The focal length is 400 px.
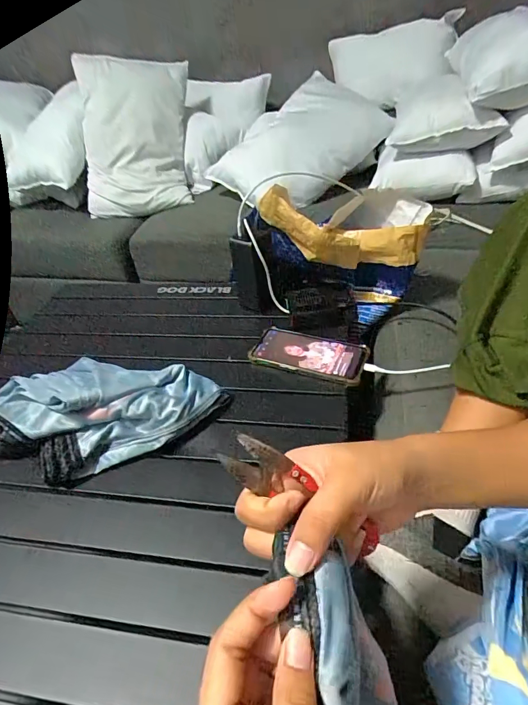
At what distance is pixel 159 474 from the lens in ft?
1.532

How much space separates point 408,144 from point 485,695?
110.0cm

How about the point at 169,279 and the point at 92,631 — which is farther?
the point at 169,279

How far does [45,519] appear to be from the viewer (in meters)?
0.437

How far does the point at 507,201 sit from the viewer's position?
42.21 inches

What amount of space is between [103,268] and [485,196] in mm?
1097

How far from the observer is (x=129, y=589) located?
37.7 centimetres

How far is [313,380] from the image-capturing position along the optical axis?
57.2 centimetres

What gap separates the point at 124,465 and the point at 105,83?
122.3cm

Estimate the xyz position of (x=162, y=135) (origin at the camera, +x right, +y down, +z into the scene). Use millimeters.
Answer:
(-322, -689, 1269)

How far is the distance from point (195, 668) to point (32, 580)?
185 millimetres

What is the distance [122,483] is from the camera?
0.460 meters

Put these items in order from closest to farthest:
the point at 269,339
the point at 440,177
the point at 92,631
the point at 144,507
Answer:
1. the point at 92,631
2. the point at 144,507
3. the point at 269,339
4. the point at 440,177

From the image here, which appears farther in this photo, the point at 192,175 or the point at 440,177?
the point at 192,175

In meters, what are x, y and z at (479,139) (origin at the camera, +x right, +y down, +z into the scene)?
(0.540, -0.534, 1.003)

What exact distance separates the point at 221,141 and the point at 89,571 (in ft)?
4.245

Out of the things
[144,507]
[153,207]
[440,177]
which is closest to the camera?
[144,507]

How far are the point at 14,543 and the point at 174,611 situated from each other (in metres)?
0.194

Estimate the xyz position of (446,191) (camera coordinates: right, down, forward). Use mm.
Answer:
(488, -429, 1070)

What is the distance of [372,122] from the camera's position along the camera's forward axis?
1287 mm

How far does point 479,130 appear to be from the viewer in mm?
982

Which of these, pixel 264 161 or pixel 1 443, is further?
pixel 264 161

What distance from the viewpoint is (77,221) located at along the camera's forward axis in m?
1.257
